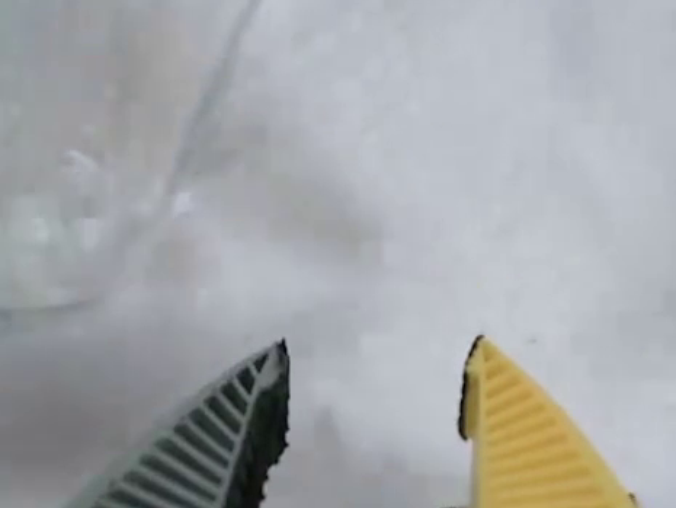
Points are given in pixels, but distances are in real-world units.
Q: distance between the point at (505, 270) and the point at (0, 35)?
Approximately 10.6 centimetres.
Q: distance between the point at (93, 149) and the point at (41, 213)?
Approximately 1.7 centimetres.
Q: distance between the point at (387, 367) and the point at (604, 239)?
Approximately 5.8 centimetres.
From the camera's point of view, is the point at (387, 367) or the point at (93, 149) farther away?
The point at (387, 367) is the farther one.
Is the point at (41, 213) at a shallower depth than the point at (604, 239)? Answer yes or no.
yes
